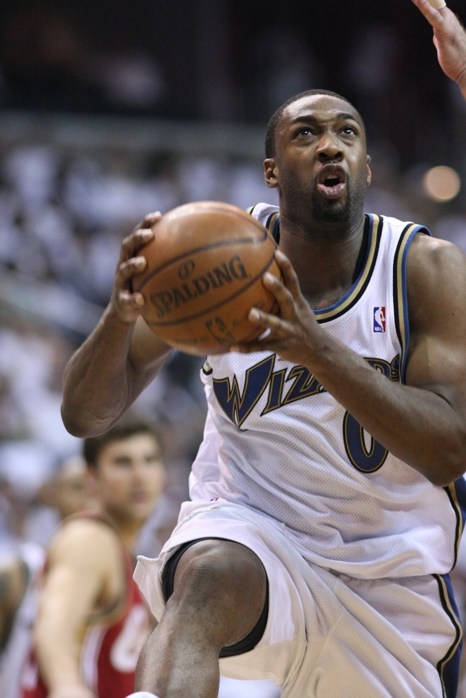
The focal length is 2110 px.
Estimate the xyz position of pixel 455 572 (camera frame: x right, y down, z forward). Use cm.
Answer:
(186, 187, 1763)

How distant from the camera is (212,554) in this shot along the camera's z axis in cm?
546

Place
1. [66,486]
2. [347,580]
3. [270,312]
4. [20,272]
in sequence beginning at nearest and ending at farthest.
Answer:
[270,312]
[347,580]
[66,486]
[20,272]

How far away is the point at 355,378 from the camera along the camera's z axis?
5.20 m

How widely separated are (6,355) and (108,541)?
10302mm

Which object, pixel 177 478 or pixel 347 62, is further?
pixel 347 62

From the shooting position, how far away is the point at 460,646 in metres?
6.64

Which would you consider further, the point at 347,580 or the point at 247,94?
the point at 247,94

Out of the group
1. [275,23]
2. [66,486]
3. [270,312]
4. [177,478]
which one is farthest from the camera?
[275,23]

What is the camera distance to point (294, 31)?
38.0 m

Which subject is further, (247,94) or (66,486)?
(247,94)

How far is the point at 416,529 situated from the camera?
636 cm

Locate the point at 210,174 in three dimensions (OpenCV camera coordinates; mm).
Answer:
(-303, -2318, 28070)

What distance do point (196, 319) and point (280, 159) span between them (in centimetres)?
149

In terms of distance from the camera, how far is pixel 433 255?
20.7 feet

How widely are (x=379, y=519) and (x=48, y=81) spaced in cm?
2374

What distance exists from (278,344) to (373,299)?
134cm

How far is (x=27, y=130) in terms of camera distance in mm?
27296

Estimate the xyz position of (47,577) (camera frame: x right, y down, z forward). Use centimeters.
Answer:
(-78, 96, 887)

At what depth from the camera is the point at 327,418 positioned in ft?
20.5

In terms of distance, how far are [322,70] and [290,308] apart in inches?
1275

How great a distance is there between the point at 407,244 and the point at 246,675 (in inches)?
55.2

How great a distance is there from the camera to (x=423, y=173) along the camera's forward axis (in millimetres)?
32407
